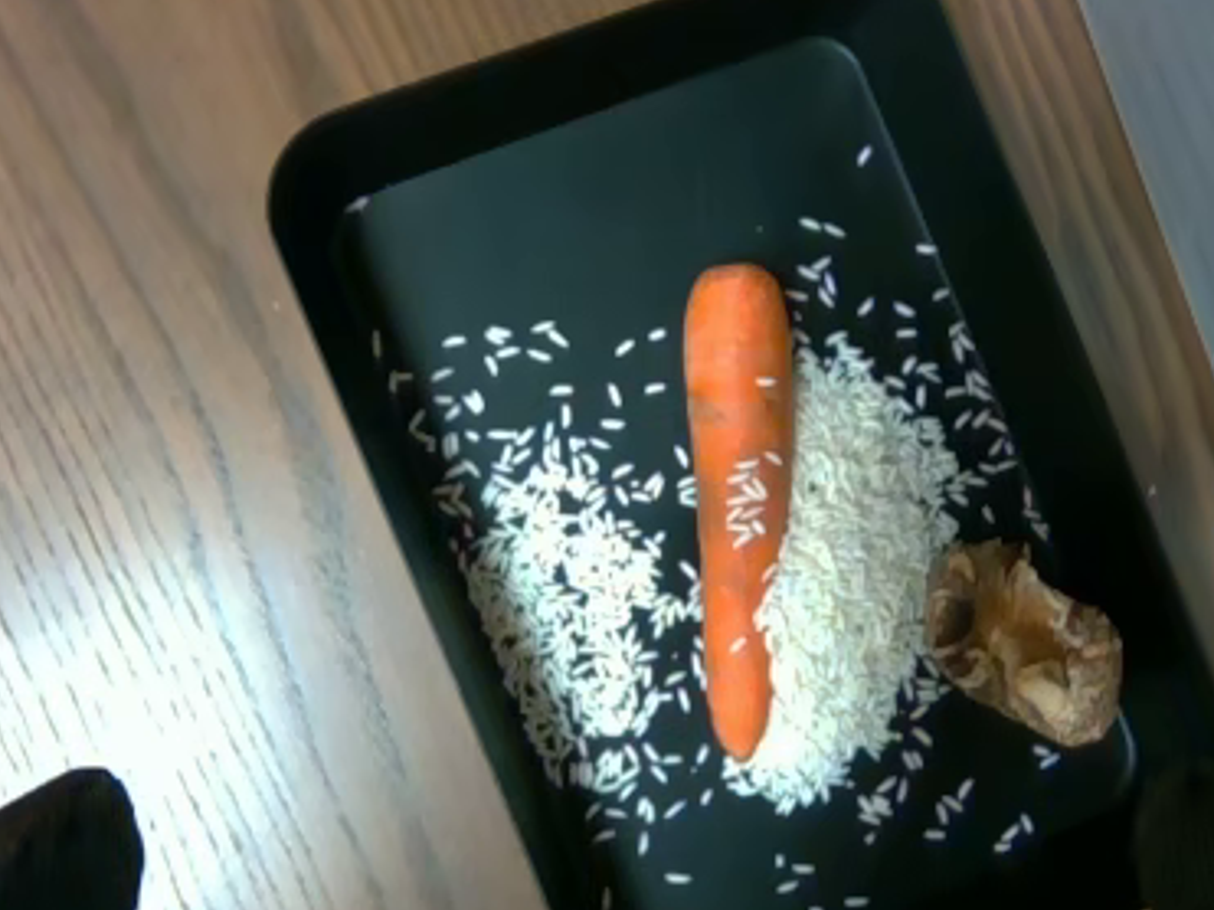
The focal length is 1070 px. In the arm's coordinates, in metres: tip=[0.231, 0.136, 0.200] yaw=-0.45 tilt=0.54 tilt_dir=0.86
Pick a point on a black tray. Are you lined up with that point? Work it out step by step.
Black tray: pixel (623, 158)
Going straight down, the gripper lands at: (527, 607)
Error right in the picture ≈ 0.026 m
Error up in the picture ≈ 0.130 m
Picture right, in the arm's axes = (cos(yaw), sin(yaw)) = (cos(-0.45), sin(-0.45)) = (0.900, -0.435)
Picture up, in the arm's axes = (-sin(yaw), cos(yaw)) = (0.435, 0.900)
Move = error right × picture right + error up × picture up = 0.026 × (0.900, -0.435) + 0.130 × (0.435, 0.900) = (0.080, 0.106) m
New position = tip + move = (0.231, 0.136) + (0.080, 0.106) = (0.311, 0.242) m
Length of the move = √(0.080² + 0.106²) = 0.133 m
Lined up (within 0.02 m)? 0.133 ≥ 0.02, so no
